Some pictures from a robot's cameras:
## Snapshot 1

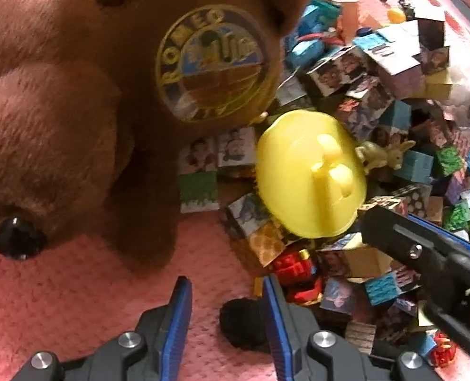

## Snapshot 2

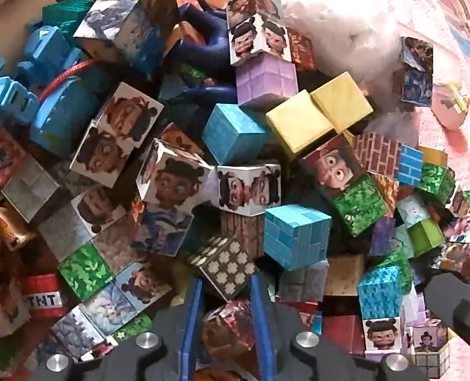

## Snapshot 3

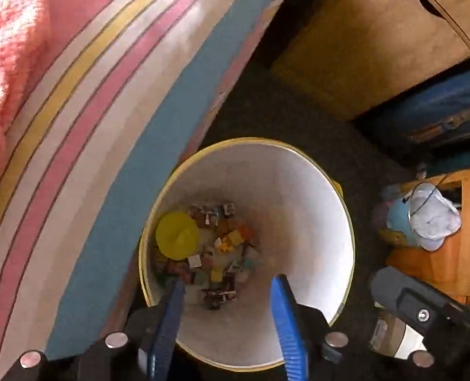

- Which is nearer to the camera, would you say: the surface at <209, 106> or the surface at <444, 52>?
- The surface at <209, 106>, by the look of it.
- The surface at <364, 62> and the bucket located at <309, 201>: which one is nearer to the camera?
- The bucket located at <309, 201> is closest.
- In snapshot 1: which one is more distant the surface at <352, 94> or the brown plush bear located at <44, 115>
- The surface at <352, 94> is farther.
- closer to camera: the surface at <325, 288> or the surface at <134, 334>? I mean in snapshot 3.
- It's the surface at <134, 334>.
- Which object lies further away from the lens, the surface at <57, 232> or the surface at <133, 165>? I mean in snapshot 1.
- The surface at <133, 165> is farther.
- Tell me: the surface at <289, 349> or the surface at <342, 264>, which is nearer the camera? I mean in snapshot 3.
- The surface at <289, 349> is nearer the lens.
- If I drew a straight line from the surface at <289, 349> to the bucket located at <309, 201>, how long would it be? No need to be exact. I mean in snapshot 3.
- 12 inches or so.
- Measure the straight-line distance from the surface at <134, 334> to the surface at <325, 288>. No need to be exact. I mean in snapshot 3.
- approx 12 inches
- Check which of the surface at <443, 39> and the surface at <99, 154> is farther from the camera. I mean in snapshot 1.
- The surface at <443, 39> is the farther one.
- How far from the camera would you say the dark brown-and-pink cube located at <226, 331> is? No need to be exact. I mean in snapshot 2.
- Approximately 4 inches.
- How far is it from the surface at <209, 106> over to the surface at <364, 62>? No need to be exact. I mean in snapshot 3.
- 25 inches or so.
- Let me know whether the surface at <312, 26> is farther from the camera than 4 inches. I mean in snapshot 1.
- yes
